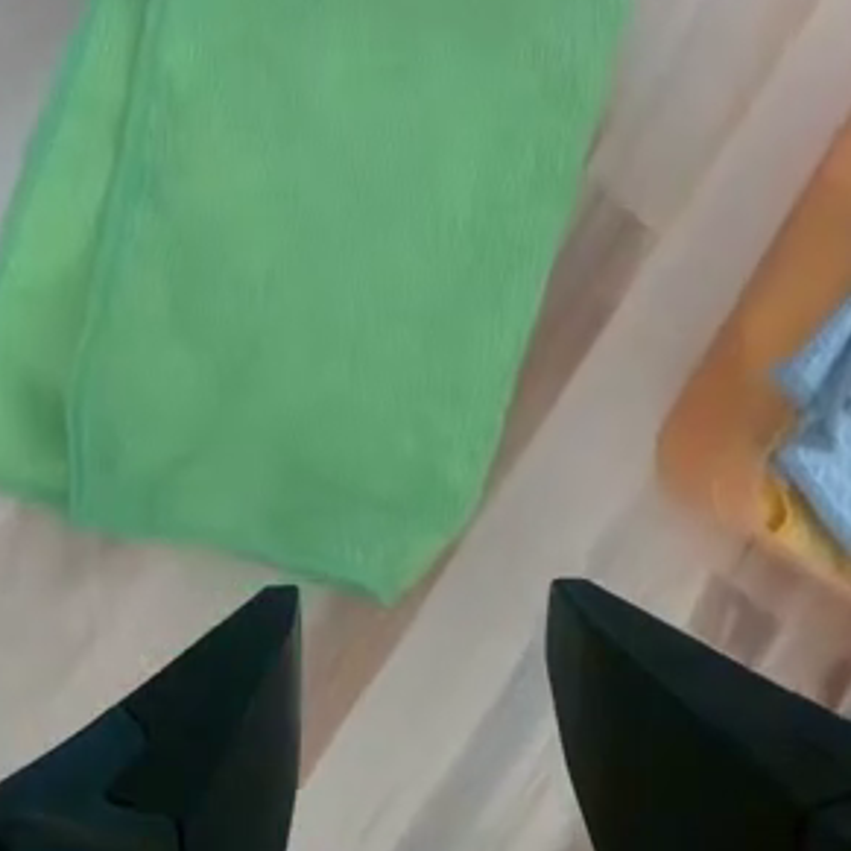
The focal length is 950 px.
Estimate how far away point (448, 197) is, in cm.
28.6
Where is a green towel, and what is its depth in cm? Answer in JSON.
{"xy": [238, 364], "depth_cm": 28.1}
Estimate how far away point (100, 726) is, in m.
0.070
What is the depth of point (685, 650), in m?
0.085
